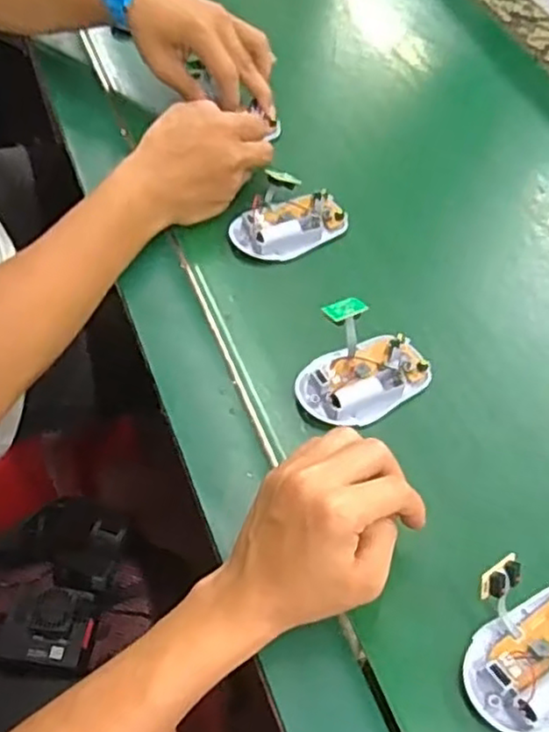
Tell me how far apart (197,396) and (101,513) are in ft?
0.899

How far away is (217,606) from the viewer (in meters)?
0.347

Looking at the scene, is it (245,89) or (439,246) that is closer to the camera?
(439,246)

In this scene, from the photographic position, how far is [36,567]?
2.201ft

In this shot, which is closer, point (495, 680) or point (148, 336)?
point (495, 680)

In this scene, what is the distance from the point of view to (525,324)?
20.62 inches

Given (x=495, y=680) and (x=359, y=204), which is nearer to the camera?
(x=495, y=680)

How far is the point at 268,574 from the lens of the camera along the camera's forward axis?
13.50 inches

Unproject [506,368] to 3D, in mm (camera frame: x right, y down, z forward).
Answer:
(162, 5, 492)

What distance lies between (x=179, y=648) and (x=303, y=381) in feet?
0.681

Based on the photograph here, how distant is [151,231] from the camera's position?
554 mm

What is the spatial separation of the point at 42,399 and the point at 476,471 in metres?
0.465

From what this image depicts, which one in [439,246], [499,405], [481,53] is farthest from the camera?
[481,53]

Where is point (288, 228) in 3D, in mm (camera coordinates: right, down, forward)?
(9, -105, 567)

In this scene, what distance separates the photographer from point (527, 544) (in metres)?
0.420

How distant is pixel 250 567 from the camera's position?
0.350 meters

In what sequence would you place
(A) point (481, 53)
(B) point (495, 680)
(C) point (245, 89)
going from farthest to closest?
1. (A) point (481, 53)
2. (C) point (245, 89)
3. (B) point (495, 680)

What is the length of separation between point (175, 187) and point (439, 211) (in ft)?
0.730

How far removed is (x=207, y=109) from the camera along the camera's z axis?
57.6 centimetres

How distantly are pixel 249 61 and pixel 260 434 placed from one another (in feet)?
1.202

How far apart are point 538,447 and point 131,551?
417mm

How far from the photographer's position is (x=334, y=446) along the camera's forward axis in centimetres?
36.8

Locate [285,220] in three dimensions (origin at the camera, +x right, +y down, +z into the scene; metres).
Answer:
(0.007, -0.112, 0.571)
